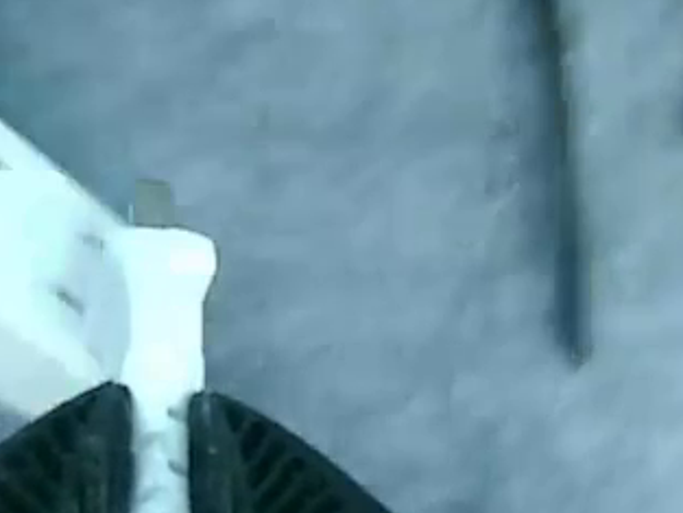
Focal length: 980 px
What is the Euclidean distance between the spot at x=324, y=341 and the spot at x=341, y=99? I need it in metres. 0.044
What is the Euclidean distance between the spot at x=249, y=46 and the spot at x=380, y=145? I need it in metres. 0.026
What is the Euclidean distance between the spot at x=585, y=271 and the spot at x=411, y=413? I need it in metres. 0.039
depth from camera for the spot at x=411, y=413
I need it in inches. 7.1
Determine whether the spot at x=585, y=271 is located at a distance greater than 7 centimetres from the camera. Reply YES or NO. YES
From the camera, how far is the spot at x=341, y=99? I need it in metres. 0.153
